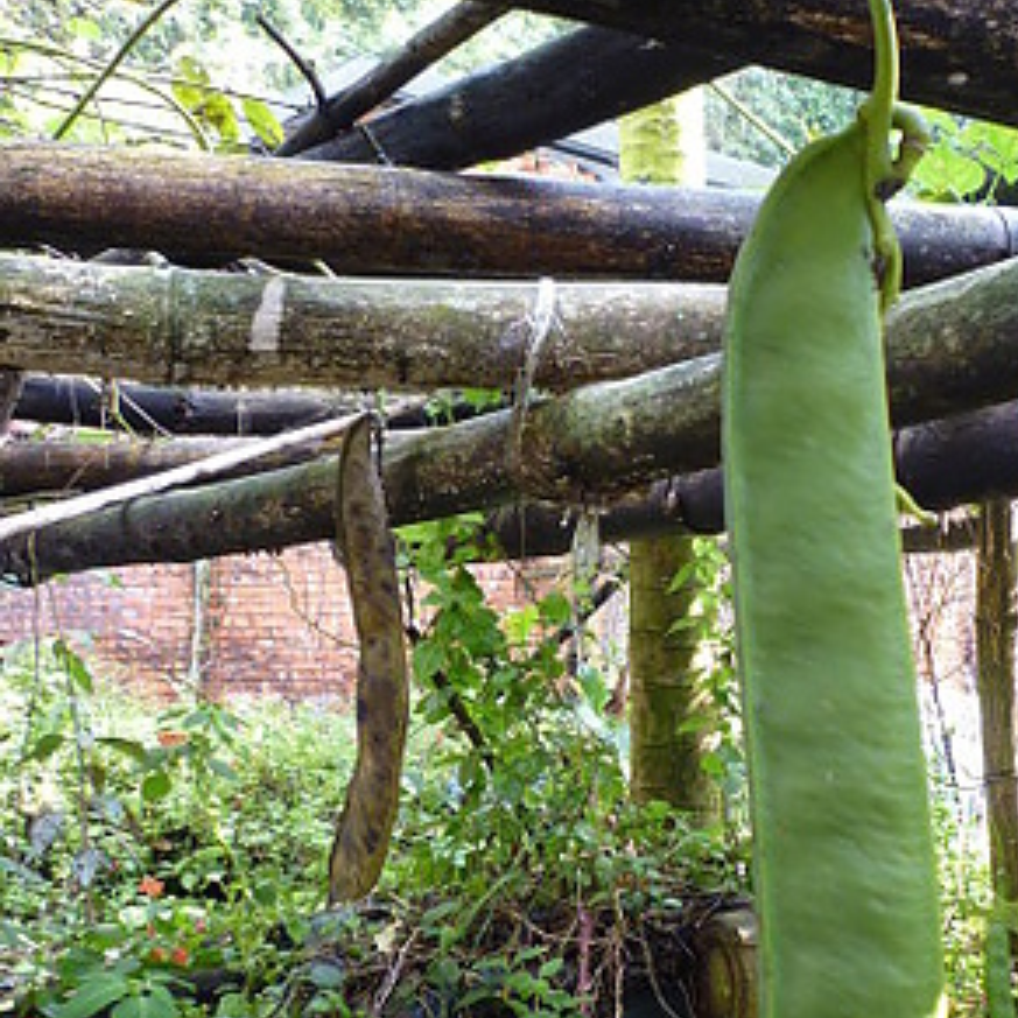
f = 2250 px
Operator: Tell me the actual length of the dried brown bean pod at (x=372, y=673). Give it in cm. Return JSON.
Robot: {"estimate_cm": 25.2}
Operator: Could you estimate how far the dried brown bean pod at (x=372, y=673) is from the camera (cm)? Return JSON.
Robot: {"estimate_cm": 119.3}
